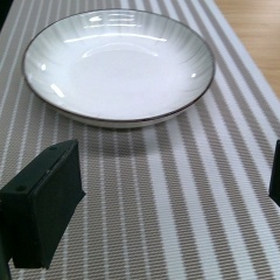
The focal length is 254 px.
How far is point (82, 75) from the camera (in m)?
0.26
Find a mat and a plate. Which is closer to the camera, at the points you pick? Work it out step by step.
Mat: at (169, 197), depth ≈ 19.2 cm
Plate: at (118, 64), depth ≈ 27.8 cm
Depths: 19.2 < 27.8
Closer: mat
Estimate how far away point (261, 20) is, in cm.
38.6
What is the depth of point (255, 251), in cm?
17.4
